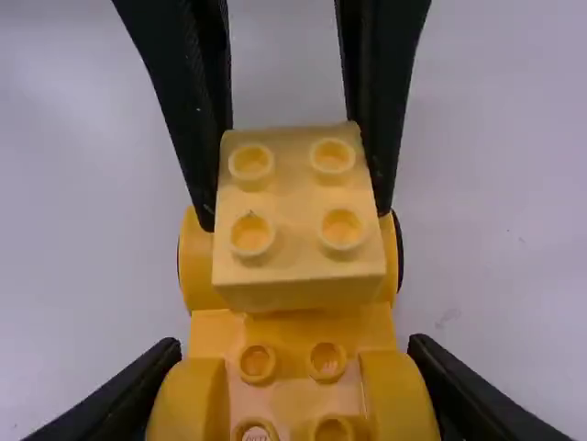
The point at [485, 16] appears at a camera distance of 200mm.
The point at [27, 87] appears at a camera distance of 185mm.
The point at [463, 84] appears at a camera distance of 168mm.
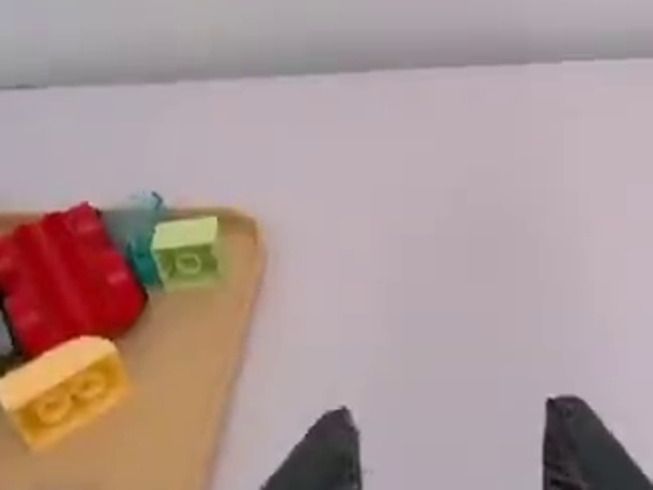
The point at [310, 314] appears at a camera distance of 411mm.
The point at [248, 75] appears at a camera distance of 612mm.
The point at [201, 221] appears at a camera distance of 423mm.
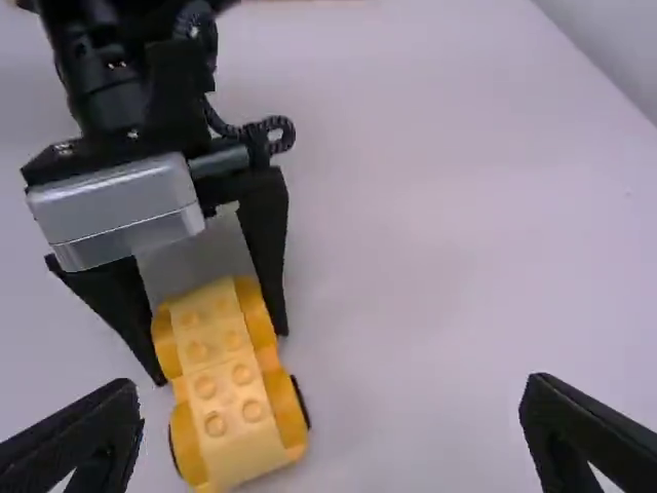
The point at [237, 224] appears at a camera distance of 261mm.
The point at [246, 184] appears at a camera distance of 171mm.
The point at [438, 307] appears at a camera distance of 246mm.
